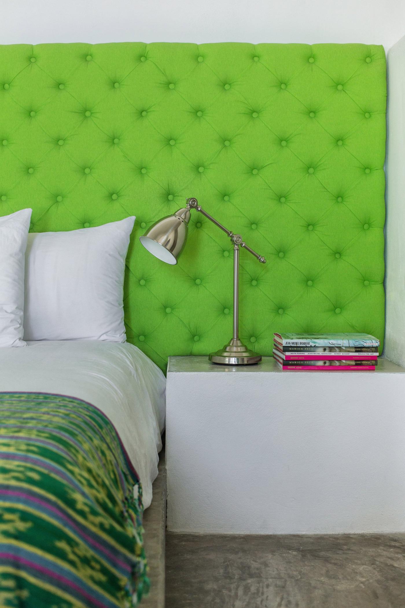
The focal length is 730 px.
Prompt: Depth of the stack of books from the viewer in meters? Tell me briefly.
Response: Roughly 2.03 meters from the viewpoint.

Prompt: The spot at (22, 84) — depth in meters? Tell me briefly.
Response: 2.26 meters, roughly.

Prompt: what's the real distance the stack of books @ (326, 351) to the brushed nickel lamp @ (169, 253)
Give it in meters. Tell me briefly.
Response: Estimated: 0.53 meters.

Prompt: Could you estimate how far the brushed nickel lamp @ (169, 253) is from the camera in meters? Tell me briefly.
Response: I'd say 2.11 meters.

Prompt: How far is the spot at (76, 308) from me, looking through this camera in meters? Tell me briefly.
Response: It's roughly 2.10 meters from the lens.

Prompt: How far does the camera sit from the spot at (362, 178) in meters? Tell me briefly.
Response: 2.25 meters from the camera.

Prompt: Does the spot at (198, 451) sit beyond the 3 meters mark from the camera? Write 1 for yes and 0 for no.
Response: 0

